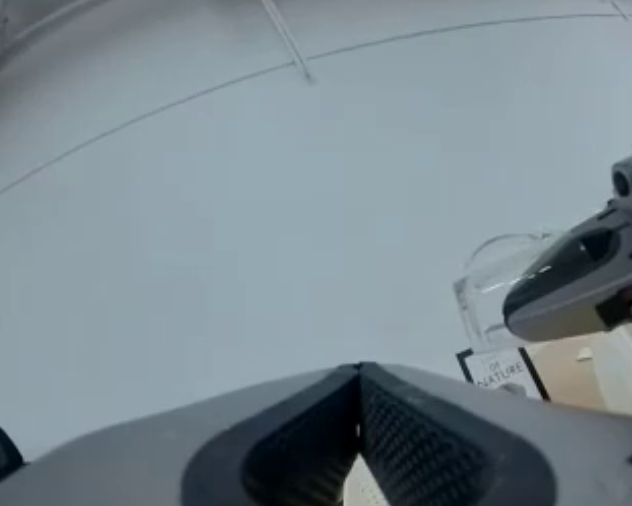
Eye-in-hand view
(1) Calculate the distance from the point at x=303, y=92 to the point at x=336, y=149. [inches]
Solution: 10.9
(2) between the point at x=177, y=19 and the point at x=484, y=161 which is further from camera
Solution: point at x=177, y=19
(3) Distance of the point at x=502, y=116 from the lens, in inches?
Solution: 39.3
